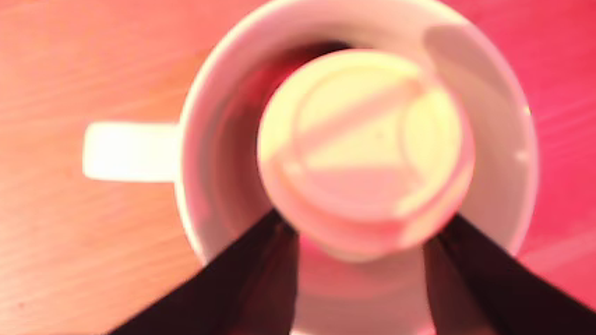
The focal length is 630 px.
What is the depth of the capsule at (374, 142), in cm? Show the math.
Actual size ≈ 3.3 cm
Edge pixels: (293, 224), (436, 81)
Apparent size = √((436 − 293)² + (224 − 81)²) = 202 px
Distance from the camera = focal length × actual size / apparent size = 630 × 3.3 / 202 = 10.3 cm
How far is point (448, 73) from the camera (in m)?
0.166
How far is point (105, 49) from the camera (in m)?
0.221
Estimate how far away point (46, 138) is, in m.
0.217
